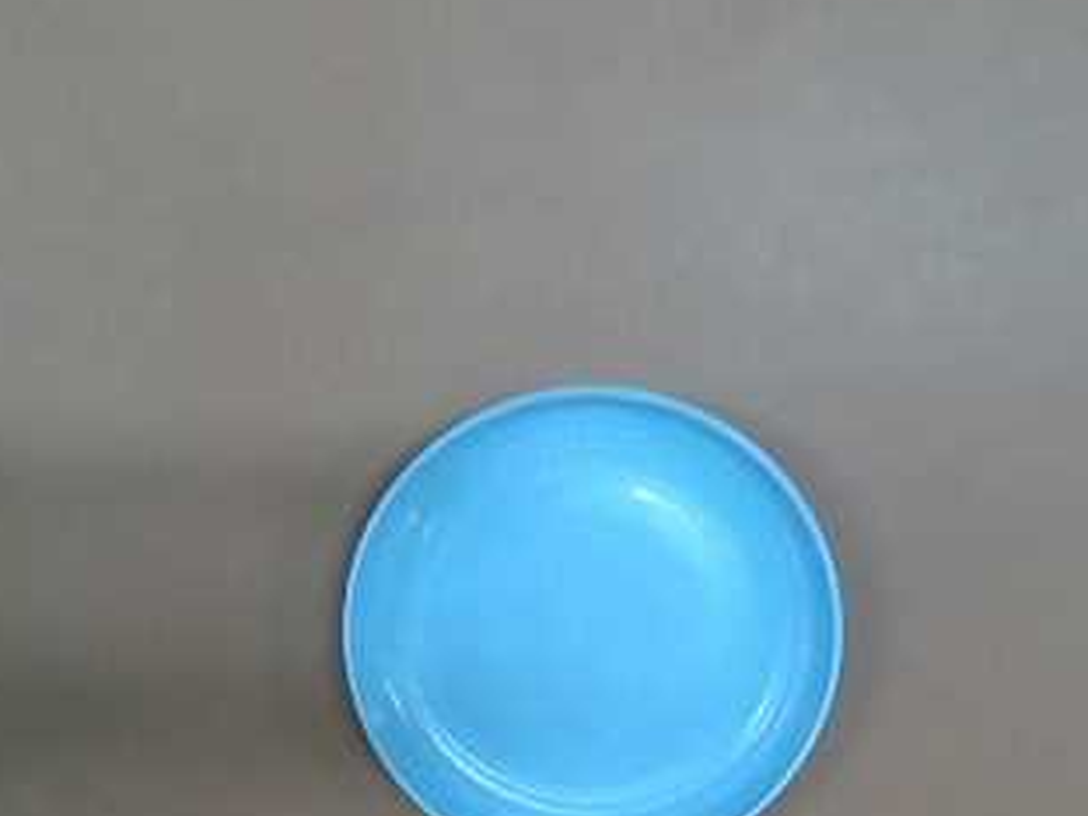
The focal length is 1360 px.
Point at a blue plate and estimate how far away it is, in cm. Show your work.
Location: (596, 597)
Endpoints: (344, 632), (841, 632)
Span in the image = 841 - 344 = 497 px
Real span: about 19.7 cm
Depth = focal length * real span / span in the image = 1360 * 19.7 / 497 = 53.9 cm
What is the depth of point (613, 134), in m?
0.527
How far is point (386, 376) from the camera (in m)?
0.541
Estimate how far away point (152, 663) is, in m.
0.559
